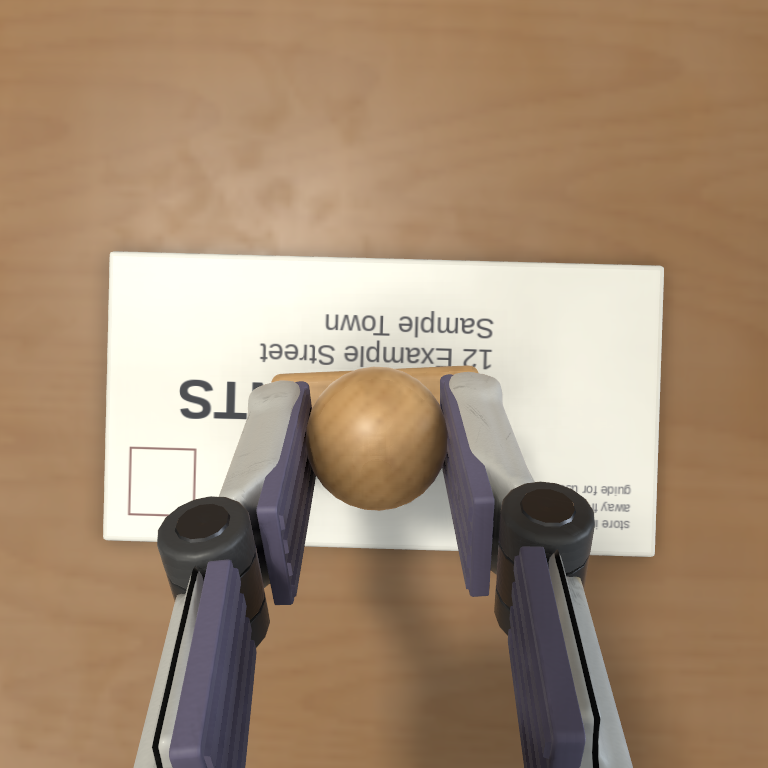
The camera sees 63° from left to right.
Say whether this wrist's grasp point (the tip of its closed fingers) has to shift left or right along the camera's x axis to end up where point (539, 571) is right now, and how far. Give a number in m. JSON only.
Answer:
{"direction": "right", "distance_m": 0.024}

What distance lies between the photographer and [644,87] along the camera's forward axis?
0.225m

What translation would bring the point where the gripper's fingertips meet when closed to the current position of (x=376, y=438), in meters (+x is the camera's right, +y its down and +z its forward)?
(0.000, -0.005, -0.013)

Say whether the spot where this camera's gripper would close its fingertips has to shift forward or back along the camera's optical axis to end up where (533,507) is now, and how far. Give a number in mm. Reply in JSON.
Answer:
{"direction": "back", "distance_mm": 36}

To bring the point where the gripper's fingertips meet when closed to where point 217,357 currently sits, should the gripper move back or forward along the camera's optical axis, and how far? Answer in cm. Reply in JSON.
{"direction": "forward", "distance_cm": 8.8}

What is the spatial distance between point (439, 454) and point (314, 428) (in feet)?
0.087

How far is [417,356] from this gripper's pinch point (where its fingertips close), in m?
0.092

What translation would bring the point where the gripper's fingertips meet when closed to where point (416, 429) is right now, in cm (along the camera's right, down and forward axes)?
(0.8, -0.7, -1.0)

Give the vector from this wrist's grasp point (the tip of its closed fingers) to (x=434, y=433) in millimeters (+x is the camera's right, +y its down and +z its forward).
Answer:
(12, -6, -7)

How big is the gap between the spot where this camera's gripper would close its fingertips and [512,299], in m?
0.109

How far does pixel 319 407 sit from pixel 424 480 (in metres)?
0.027

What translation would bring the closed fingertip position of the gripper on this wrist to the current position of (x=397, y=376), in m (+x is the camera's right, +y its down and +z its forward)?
(0.004, -0.018, -0.005)

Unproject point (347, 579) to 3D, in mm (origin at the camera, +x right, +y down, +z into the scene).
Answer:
(-13, 72, 228)

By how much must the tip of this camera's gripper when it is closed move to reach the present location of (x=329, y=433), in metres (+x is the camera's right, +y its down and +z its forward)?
(-0.010, -0.006, -0.009)

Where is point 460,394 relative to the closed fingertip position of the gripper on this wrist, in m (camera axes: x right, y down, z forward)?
(0.018, -0.014, -0.003)

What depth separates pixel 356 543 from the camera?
22.4 cm

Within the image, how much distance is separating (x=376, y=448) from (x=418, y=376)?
6.4cm

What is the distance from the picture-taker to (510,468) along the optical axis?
0.111 metres

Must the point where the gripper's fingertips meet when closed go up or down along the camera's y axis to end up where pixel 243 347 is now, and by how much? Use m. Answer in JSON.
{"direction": "up", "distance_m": 0.029}

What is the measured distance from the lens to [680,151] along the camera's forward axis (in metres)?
0.225
